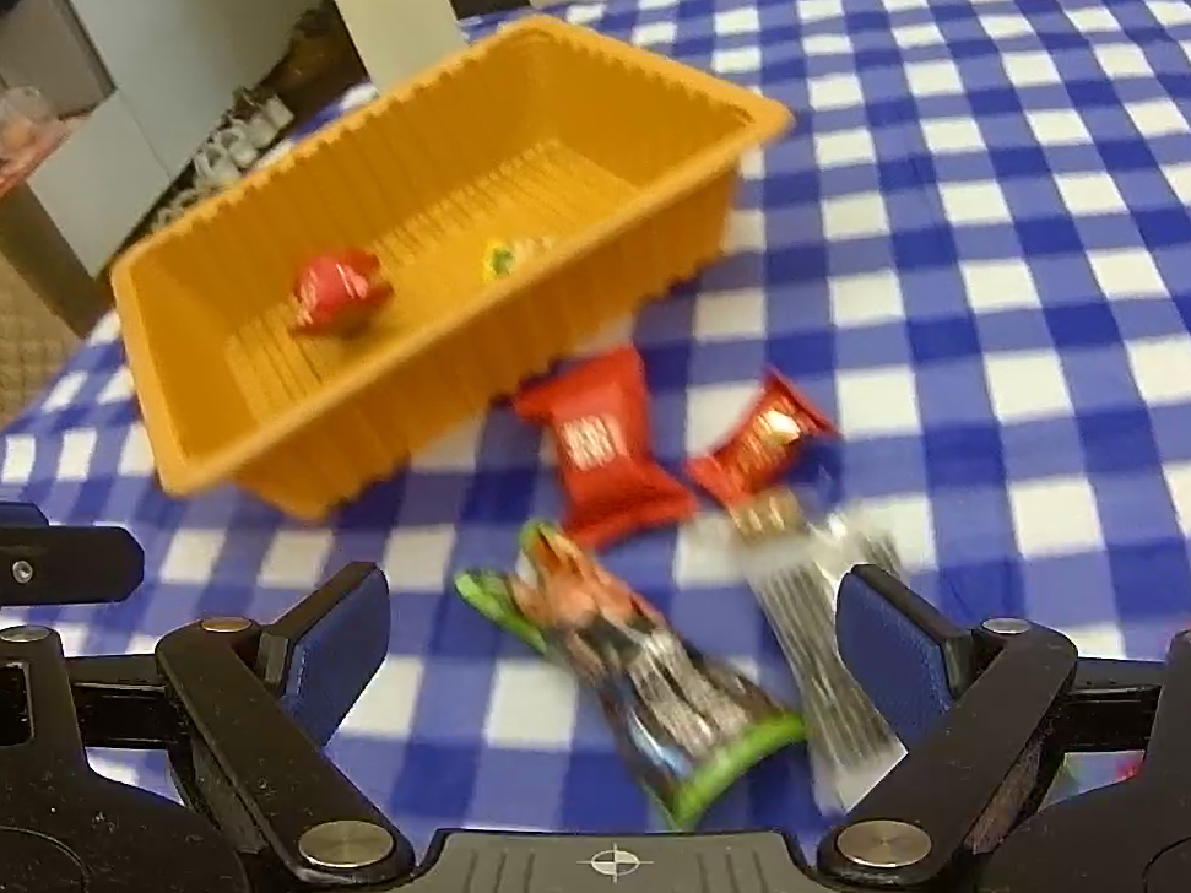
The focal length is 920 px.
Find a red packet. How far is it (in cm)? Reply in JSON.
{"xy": [591, 404], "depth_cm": 31.4}
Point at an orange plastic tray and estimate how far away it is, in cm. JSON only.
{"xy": [564, 133], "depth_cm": 49.1}
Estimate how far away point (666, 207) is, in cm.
35.0
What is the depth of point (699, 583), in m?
0.285
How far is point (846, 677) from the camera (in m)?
0.228
